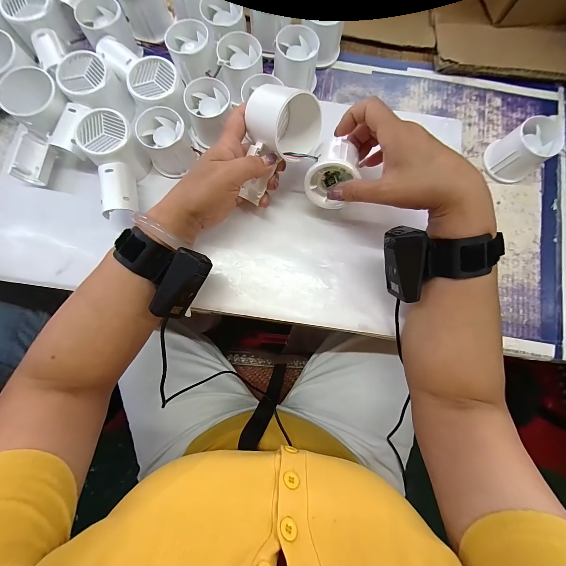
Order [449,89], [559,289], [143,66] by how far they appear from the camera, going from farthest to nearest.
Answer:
[449,89]
[559,289]
[143,66]

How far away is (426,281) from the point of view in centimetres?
25.5

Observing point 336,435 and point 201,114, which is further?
point 336,435

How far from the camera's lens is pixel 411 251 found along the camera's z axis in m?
0.236

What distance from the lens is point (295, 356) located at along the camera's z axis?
57.0cm

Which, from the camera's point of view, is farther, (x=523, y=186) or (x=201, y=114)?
(x=523, y=186)

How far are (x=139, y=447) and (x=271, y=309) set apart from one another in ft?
1.179

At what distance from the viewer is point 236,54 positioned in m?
0.315

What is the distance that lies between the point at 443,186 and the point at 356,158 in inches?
4.23

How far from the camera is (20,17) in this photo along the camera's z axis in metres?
0.301

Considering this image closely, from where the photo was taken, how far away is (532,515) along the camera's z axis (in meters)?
0.171

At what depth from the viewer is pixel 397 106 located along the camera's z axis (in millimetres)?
352

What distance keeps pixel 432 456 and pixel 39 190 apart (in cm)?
51.2

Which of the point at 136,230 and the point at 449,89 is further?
the point at 449,89

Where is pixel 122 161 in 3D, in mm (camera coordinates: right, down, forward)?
(-175, -132, 288)

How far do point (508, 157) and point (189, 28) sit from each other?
0.399m

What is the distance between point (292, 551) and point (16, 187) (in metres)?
0.458

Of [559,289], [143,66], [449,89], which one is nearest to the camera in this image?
[143,66]

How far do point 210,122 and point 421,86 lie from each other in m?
0.285

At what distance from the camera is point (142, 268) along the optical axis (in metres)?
0.251

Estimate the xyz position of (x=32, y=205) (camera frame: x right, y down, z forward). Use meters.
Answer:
(-0.298, -0.093, 0.315)

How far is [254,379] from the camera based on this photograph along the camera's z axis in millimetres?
536

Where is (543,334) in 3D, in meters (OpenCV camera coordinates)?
(0.310, 0.061, 0.315)
